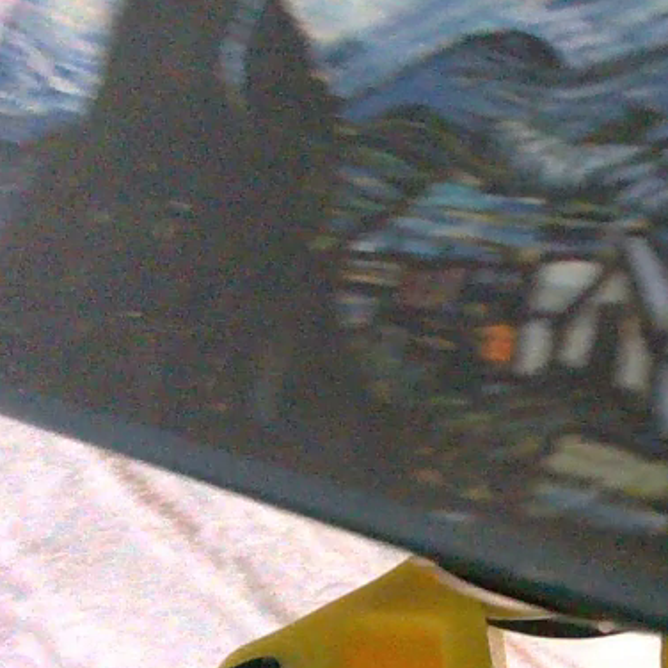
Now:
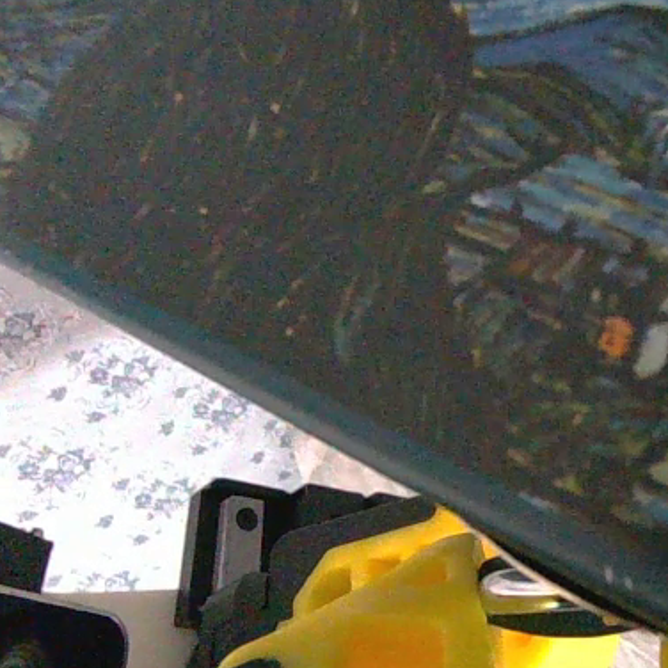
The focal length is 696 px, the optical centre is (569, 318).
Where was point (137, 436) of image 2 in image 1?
out of view
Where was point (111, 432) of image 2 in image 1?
out of view
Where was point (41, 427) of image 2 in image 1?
out of view
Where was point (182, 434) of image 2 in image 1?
out of view
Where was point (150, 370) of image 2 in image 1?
out of view
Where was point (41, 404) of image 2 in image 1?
out of view
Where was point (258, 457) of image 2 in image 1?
out of view
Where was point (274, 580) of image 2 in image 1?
out of view
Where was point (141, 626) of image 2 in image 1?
out of view
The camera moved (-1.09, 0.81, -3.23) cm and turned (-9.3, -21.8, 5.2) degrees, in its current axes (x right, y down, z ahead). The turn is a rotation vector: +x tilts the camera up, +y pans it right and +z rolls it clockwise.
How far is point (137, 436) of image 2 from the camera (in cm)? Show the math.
In image 1: out of view, so can't triangulate
Depth by eye ≈ 59.3 cm
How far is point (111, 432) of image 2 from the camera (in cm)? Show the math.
In image 1: out of view, so can't triangulate
Depth by eye ≈ 57.9 cm
